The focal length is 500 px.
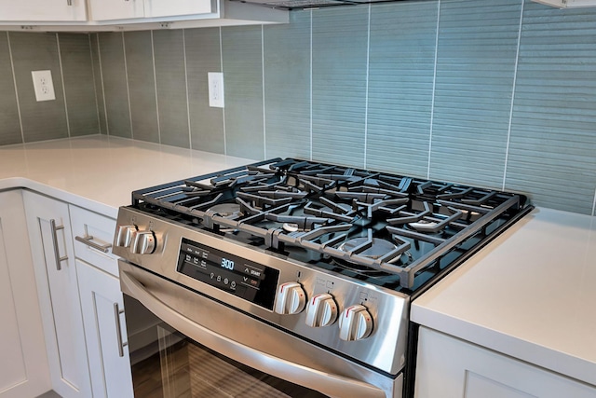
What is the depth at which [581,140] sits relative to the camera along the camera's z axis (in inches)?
44.6

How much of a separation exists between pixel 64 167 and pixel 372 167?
3.55 feet

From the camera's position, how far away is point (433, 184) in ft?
4.35

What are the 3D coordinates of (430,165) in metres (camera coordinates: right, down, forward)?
(0.37, -0.09, 1.38)

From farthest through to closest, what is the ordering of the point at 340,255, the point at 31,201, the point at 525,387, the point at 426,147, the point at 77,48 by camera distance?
the point at 77,48 > the point at 31,201 > the point at 426,147 > the point at 340,255 > the point at 525,387

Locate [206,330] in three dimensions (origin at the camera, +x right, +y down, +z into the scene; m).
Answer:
(-0.19, 0.28, 1.05)

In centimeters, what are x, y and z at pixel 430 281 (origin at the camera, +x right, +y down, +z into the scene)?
(22, 14, 84)

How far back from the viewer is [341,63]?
1491mm

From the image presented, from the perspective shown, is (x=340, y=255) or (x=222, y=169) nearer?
(x=340, y=255)

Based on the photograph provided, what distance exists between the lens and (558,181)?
1180 millimetres

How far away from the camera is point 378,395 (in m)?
0.81

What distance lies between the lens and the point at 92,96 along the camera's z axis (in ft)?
7.87

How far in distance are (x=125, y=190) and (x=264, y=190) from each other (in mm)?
448

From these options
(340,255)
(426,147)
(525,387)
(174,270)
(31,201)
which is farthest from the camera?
(31,201)

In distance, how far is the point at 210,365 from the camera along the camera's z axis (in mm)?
1087

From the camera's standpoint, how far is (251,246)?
99 centimetres

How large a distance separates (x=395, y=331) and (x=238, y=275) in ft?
1.14

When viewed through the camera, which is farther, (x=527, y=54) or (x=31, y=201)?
(x=31, y=201)

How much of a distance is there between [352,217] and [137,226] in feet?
1.71

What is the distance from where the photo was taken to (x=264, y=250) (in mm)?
968

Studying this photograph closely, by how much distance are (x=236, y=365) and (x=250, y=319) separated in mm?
117

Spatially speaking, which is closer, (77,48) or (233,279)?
(233,279)

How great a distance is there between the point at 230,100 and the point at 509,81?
3.23 ft
